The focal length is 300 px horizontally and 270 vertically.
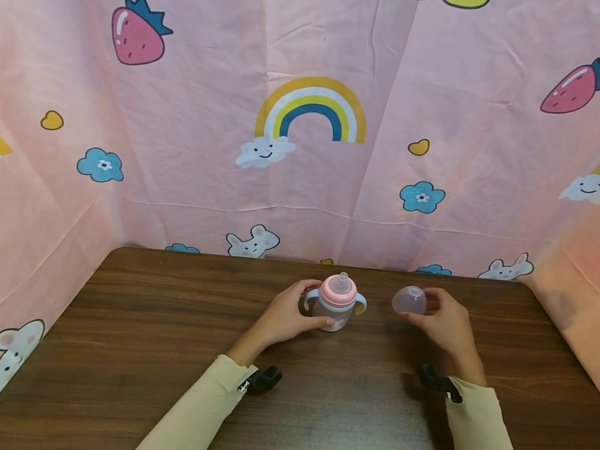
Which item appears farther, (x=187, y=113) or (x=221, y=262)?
(x=221, y=262)

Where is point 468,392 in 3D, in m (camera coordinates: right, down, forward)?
(0.239, 0.263, 0.419)

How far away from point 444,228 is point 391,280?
0.595ft

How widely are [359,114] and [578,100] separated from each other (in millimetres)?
318

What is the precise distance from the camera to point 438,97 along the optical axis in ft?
1.446

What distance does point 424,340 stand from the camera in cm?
57.4

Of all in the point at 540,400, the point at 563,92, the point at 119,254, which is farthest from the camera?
the point at 119,254

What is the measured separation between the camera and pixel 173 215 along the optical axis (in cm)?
64.5

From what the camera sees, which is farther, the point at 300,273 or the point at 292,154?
the point at 300,273

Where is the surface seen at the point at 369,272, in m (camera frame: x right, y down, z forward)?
(0.167, 0.126, 0.719)

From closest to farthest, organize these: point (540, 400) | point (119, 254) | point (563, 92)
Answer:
point (563, 92), point (540, 400), point (119, 254)

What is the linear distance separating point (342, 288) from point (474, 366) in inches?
8.90

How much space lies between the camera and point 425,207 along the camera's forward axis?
0.581 m

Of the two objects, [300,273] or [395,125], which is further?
[300,273]

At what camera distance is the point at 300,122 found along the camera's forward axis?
498mm

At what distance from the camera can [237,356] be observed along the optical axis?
0.441m

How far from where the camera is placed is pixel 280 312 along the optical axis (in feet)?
1.579

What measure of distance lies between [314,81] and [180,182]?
0.317 metres

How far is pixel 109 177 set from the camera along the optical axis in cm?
61.3

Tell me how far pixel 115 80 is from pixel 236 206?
0.948ft

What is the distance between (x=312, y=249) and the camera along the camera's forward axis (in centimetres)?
70.3

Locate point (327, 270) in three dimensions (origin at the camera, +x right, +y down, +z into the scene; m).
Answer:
(0.066, 0.121, 0.710)

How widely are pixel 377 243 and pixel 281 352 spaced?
31.6cm
